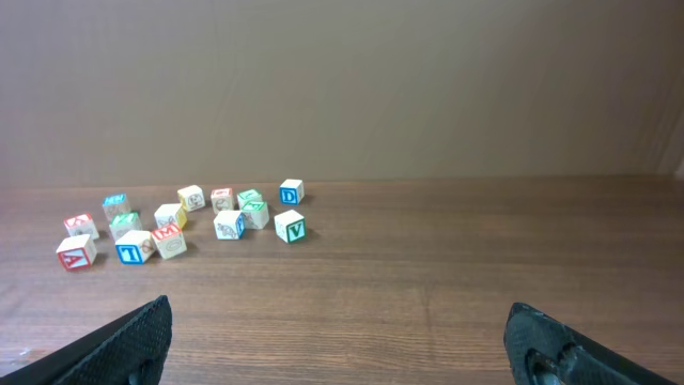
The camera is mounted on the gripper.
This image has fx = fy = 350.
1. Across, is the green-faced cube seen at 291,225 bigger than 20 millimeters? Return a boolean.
True
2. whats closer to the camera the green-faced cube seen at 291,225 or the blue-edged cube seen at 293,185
The green-faced cube
